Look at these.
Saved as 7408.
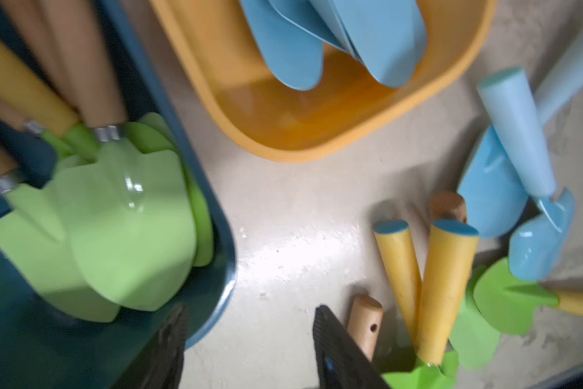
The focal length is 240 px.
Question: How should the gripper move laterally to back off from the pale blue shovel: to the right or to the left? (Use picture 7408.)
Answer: Left.

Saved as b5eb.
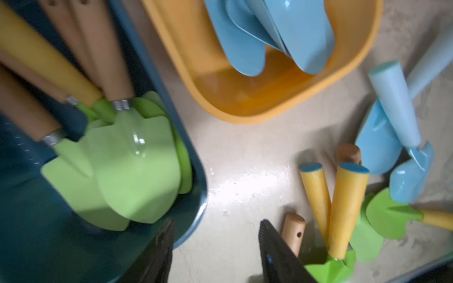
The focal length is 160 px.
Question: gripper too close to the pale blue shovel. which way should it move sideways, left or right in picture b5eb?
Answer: Left.

